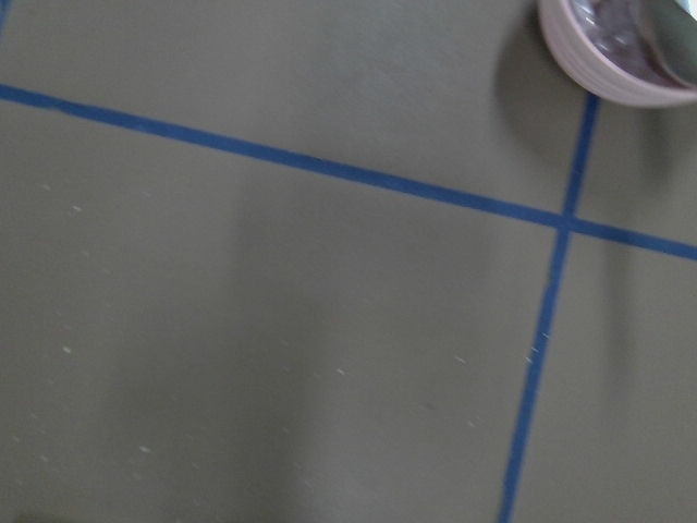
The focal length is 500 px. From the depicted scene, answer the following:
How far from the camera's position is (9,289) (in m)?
0.319

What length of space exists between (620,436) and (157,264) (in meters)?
0.323

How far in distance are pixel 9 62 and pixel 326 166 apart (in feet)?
0.719

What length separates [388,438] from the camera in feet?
1.064

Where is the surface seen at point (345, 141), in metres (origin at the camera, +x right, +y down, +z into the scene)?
(-0.003, -0.079, 0.336)

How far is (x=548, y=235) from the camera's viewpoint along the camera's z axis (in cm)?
33.9

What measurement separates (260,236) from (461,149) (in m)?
0.146

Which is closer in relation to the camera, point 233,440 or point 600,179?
point 233,440

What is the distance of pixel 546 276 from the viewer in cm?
33.7

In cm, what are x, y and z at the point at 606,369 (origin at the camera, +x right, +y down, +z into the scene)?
(17.0, 7.3, 33.4)

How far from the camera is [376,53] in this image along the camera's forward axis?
34.2 centimetres

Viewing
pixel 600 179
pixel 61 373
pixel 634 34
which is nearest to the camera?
pixel 634 34

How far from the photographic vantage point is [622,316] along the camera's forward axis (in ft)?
1.107

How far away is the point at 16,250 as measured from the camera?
0.321 metres

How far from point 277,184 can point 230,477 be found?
0.190 metres

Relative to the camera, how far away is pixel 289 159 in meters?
0.333

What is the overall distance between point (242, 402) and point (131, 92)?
216mm

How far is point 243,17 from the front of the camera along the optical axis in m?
0.339

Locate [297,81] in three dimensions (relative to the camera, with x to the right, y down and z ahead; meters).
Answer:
(-0.035, -0.120, 0.338)

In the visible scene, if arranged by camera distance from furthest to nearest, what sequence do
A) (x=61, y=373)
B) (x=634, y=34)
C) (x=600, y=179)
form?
(x=600, y=179) → (x=61, y=373) → (x=634, y=34)

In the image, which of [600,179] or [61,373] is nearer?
[61,373]

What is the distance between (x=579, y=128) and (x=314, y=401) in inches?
10.12
